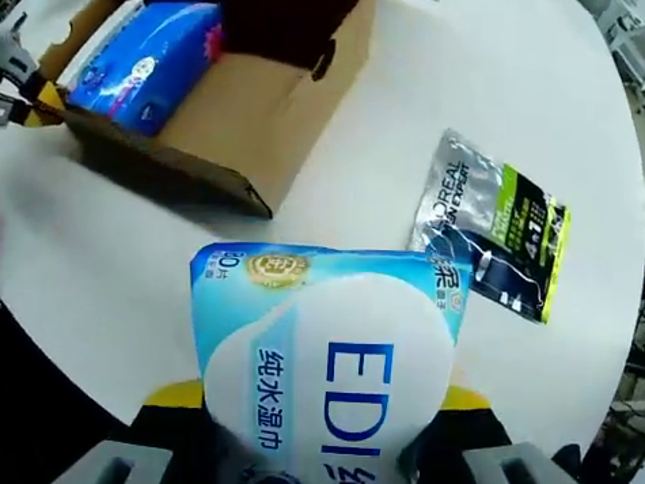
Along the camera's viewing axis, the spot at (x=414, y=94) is 221 millimeters out.
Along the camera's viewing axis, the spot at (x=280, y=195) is 189 millimeters out.
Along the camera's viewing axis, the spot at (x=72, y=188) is 202 millimeters out.
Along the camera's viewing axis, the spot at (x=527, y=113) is 226 millimeters out.
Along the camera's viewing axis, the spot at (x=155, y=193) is 204 millimeters out.
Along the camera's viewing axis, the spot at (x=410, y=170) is 212 millimeters out.
